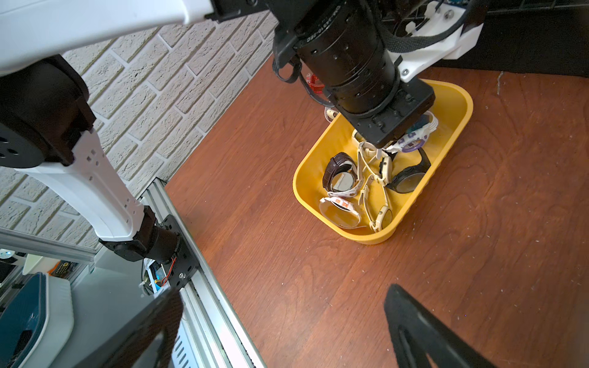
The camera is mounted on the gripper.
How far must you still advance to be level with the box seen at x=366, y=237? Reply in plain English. 12.5 cm along the approach axis.
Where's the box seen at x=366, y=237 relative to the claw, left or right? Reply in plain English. Easy: right.
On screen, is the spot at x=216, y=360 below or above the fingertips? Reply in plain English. In the 2D image, the spot at x=216, y=360 is below the fingertips.
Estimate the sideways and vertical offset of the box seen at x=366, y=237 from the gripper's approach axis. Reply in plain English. Move the gripper 9.1 cm right and 7.2 cm down.
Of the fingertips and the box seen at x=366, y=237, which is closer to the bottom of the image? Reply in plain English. The fingertips are nearer the bottom of the image than the box seen at x=366, y=237.
